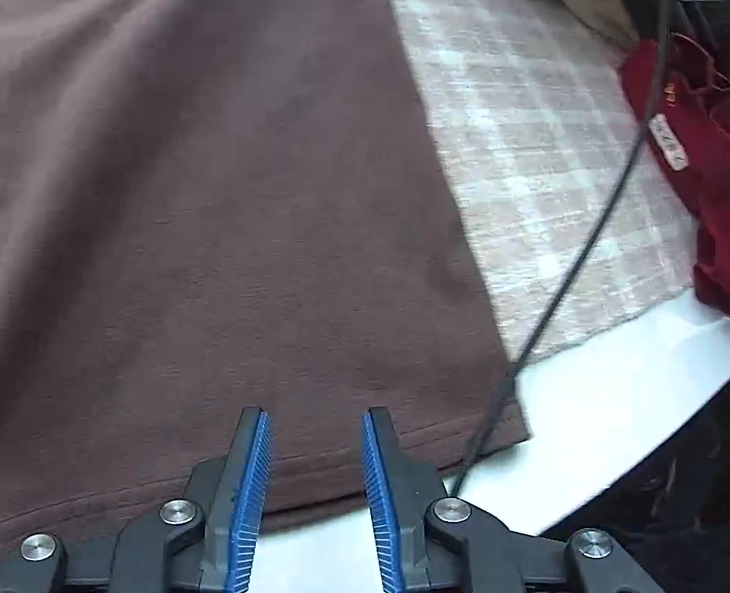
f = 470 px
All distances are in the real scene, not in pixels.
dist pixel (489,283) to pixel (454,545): 14.7 cm
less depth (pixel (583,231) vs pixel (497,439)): Pixel (497,439)
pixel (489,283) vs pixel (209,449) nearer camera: Pixel (209,449)
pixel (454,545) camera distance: 7.2 cm
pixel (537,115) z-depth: 25.2 cm
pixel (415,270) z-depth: 19.5 cm
